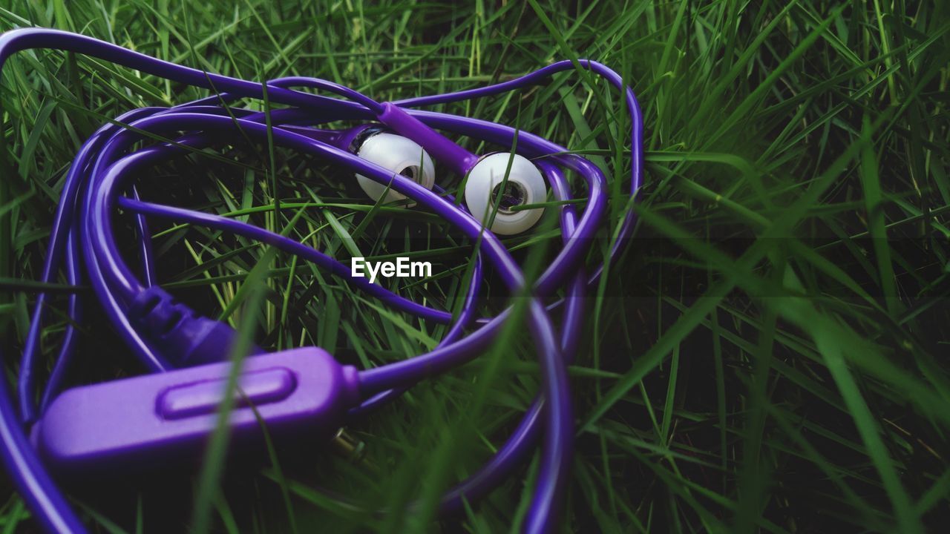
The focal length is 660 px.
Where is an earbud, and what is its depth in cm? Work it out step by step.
Location: (508, 196)
Endpoints: (479, 161), (532, 225)
Size in pixels = √((532 - 479)² + (225 - 161)²) = 83 px
Physical size ≈ 1.2 cm
Distance from the camera = focal length × physical size / size in pixels = 660 × 1.2 / 83 = 9.5 cm
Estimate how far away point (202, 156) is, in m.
0.10
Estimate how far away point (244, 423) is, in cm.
6.7
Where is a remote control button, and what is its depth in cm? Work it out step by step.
Location: (216, 389)
Endpoints: (158, 406), (295, 380)
Size in pixels = √((295 - 158)² + (406 - 380)²) = 139 px
Physical size ≈ 1.4 cm
Distance from the camera = focal length × physical size / size in pixels = 660 × 1.4 / 139 = 6.6 cm
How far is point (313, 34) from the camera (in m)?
0.13
